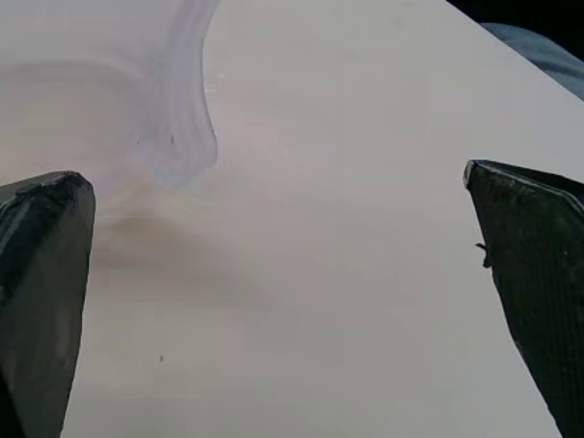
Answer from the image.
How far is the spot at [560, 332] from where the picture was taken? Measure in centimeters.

7.8 cm

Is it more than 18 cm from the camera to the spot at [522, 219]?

No

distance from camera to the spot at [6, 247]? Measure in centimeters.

6.4 cm

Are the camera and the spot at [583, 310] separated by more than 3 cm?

Yes

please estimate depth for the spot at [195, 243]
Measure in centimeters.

15.0 cm

